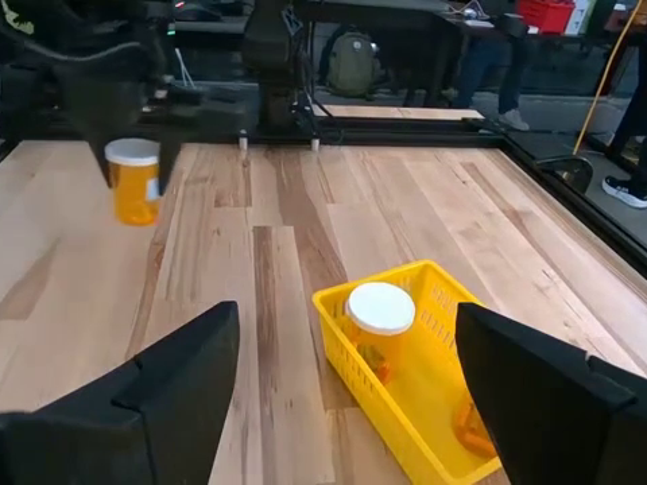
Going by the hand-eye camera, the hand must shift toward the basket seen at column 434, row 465 down.
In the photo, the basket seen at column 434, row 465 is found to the right of the gripper.
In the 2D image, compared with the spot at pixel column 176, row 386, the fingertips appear higher.
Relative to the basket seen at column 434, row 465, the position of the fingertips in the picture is higher.
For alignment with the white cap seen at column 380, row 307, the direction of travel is right.
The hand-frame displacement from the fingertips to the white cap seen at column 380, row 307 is 3.5 cm right, 8.6 cm down and 16.2 cm forward.
